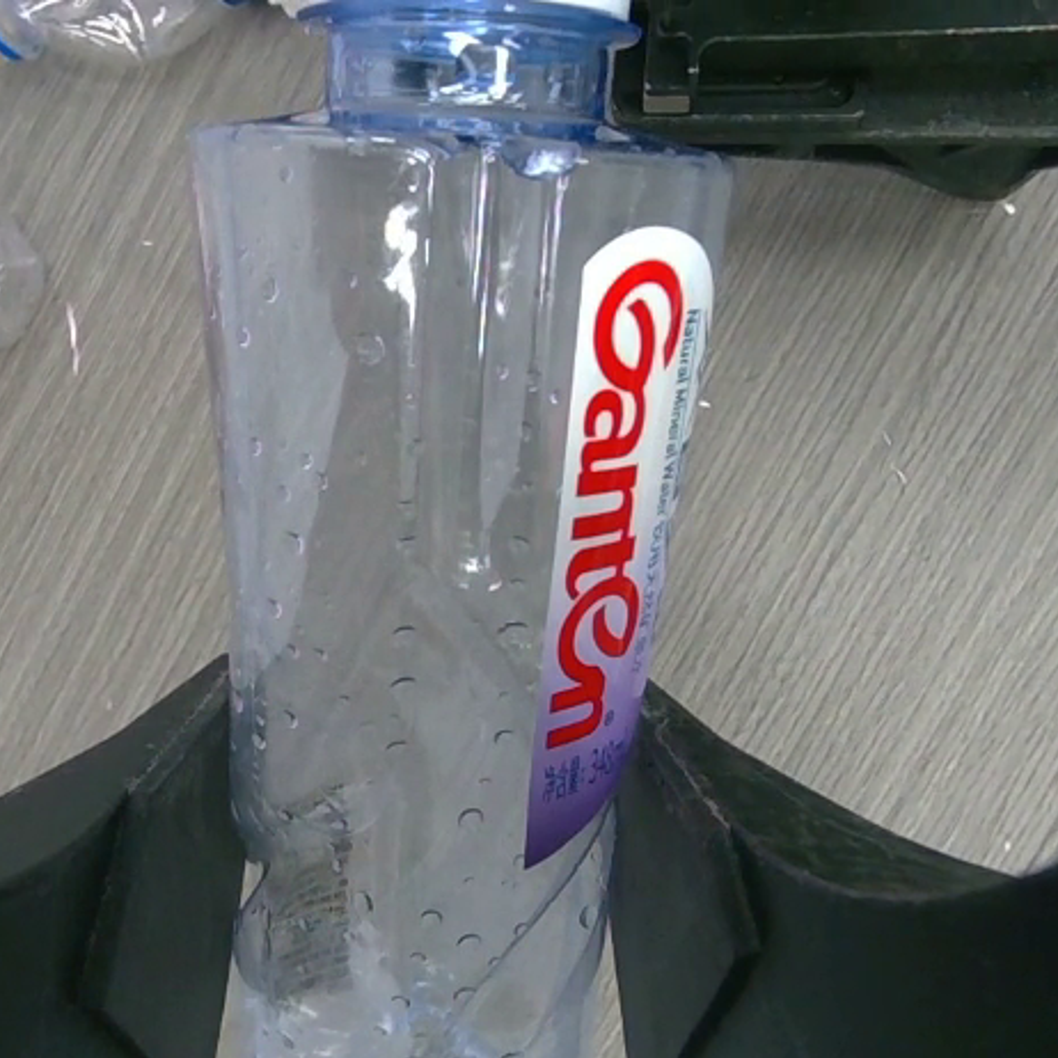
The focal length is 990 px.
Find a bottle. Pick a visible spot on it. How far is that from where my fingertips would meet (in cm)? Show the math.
Where the fingertips would meet: at (416, 674), depth ≈ 14.9 cm
Bottle: at (461, 246), depth ≈ 8.1 cm
Forward = object depth - fingertip depth = 8.1 - 14.9 = -6.8 cm
Right of the fingertips ≈ 0.5 cm
Down from the fingertips ≈ -4.3 cm
Straight-line distance = √(forward² + right² + down²) = √((-6.8)² + 0.5² + (-4.3)²) = 8.1 cm
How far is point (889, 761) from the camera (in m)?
0.263
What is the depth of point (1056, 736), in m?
0.253
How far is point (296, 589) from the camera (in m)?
0.097
